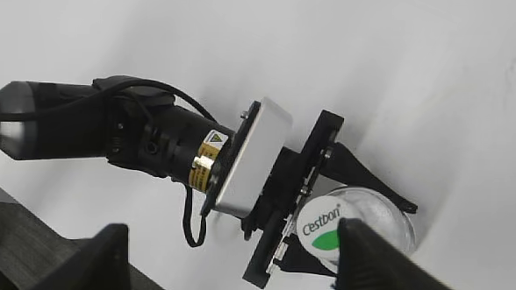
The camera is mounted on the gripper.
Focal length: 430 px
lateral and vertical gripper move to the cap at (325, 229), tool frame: Right 47 mm, down 45 mm
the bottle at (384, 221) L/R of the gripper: Right
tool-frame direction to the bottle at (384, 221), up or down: Down
